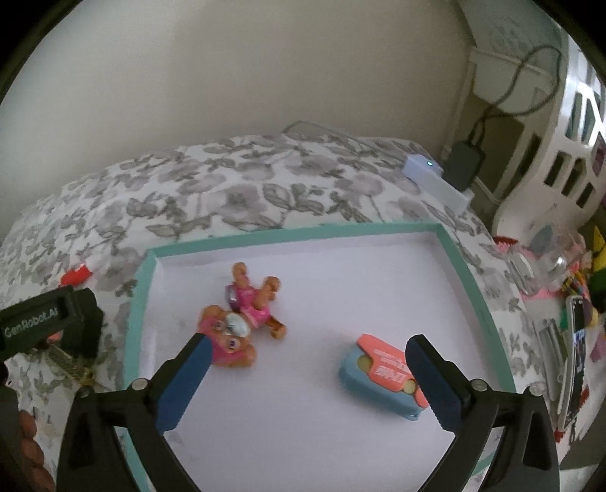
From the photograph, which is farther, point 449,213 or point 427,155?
point 427,155

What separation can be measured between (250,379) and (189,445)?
0.08 metres

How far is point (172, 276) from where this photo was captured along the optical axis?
20.0 centimetres

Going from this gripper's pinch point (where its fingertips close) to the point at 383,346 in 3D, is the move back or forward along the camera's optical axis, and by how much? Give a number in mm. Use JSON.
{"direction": "forward", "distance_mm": 19}

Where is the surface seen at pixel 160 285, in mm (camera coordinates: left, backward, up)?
(140, -190, -18)

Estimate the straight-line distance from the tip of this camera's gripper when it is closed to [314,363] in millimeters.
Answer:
48

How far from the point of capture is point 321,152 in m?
0.35

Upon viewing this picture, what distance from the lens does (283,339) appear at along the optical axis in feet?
0.56

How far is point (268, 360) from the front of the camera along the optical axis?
162 millimetres

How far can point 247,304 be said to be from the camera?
160 millimetres

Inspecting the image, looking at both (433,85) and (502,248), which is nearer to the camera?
(502,248)

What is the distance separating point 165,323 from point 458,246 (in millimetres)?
326

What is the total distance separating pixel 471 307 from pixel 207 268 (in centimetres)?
25.5

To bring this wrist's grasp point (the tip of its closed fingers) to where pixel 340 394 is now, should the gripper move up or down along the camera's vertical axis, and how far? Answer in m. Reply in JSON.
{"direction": "down", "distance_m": 0.055}

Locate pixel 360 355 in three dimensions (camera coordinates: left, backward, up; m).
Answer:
(-0.036, -0.147, -0.060)

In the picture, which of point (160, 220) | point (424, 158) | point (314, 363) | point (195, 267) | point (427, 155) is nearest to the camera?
point (314, 363)

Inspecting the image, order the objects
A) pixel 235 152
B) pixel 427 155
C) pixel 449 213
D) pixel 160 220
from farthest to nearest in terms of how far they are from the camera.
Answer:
pixel 427 155 → pixel 235 152 → pixel 449 213 → pixel 160 220

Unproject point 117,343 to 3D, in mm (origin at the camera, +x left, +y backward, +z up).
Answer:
(178, -157, -72)

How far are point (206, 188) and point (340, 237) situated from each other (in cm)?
19.6

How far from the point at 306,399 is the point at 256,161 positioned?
32.1 centimetres

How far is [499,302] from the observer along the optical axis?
0.648 feet

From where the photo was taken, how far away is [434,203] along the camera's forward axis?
291mm

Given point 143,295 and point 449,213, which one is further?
point 449,213

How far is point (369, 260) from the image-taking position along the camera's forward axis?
220 millimetres

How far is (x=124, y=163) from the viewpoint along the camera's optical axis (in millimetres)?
351

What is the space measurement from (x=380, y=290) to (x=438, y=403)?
13.8cm

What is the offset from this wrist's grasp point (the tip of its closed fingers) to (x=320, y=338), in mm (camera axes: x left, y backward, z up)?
(-9, -45, -19)
